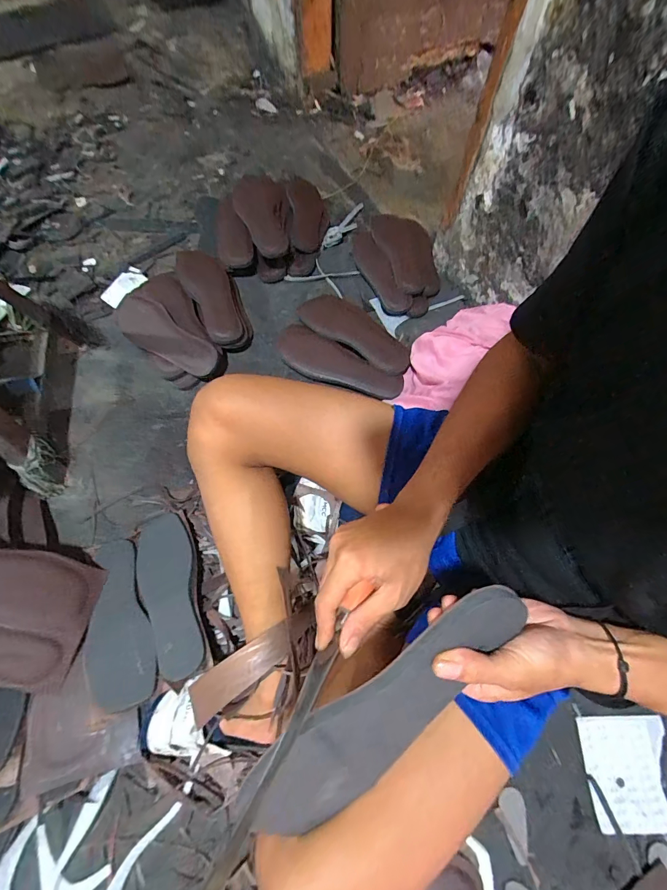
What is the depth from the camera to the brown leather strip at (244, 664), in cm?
44.1
